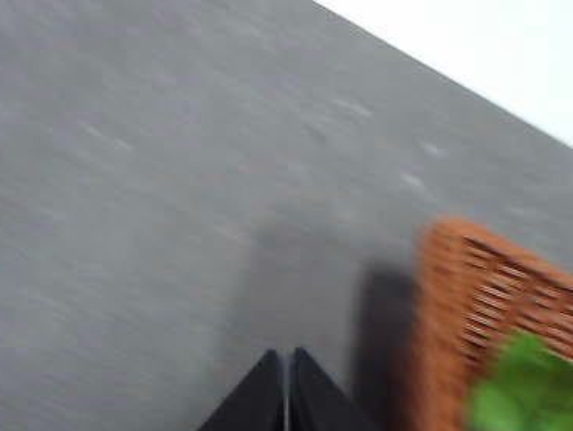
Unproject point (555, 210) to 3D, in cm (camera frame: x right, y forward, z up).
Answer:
(23.2, 60.6, 0.5)

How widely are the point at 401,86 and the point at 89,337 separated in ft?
1.511

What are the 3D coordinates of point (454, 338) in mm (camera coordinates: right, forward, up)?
(62, 260, -45)

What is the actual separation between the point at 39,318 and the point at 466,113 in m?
0.521

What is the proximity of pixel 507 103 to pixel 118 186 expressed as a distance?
0.538 metres

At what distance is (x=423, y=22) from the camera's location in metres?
0.732

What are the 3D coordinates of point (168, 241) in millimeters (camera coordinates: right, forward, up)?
(-56, 335, -12)

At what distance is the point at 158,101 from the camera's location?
1.400ft

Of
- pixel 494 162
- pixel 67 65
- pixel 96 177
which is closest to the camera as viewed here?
pixel 96 177

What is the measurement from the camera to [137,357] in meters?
0.276

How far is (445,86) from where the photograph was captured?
724 millimetres

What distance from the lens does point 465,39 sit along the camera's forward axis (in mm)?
734

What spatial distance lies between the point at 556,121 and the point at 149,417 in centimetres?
63.9

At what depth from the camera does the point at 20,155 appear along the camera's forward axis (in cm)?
33.0

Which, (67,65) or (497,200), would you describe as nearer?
(67,65)

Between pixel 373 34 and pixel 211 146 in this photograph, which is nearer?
pixel 211 146

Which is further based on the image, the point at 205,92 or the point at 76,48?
the point at 205,92

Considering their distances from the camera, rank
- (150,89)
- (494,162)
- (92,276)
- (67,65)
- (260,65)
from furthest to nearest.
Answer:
(494,162) → (260,65) → (150,89) → (67,65) → (92,276)

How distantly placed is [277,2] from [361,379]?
0.451 meters

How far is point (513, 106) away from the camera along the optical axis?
0.765 metres

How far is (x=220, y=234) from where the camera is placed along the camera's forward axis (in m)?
0.357

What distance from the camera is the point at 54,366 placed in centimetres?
25.5

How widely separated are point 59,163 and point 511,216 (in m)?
0.356
